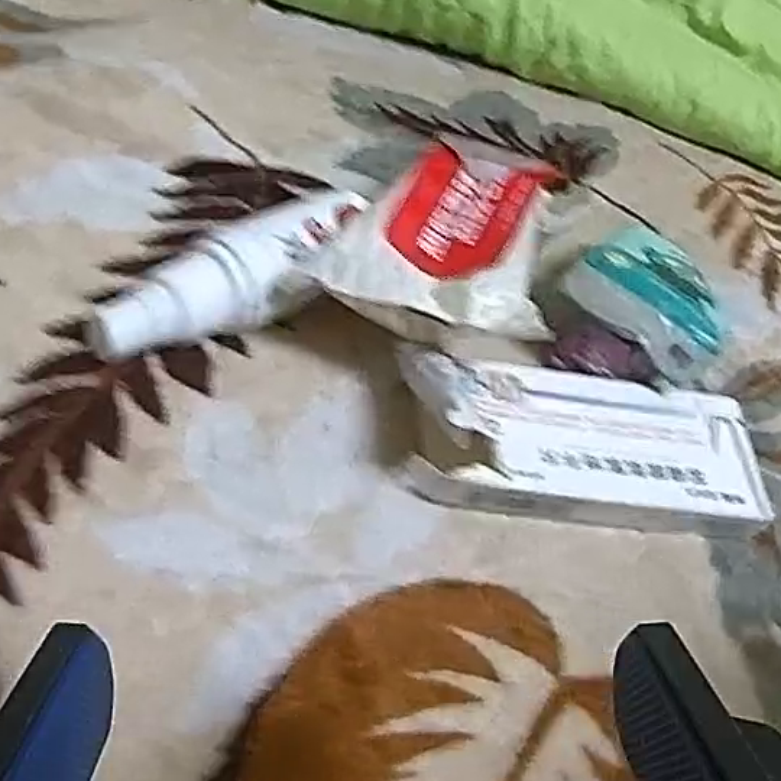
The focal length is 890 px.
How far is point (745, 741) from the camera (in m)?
0.087
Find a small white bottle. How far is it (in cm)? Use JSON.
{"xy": [213, 289], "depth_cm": 23.9}
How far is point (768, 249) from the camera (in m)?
0.422
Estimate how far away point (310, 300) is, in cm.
26.8
